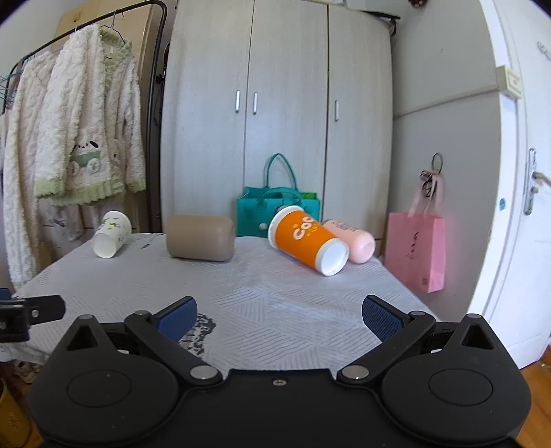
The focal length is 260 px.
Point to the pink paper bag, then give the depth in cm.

column 415, row 249, 86 cm

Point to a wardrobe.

column 275, row 120

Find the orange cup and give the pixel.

column 308, row 239

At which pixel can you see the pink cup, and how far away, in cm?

column 354, row 239, 44 cm

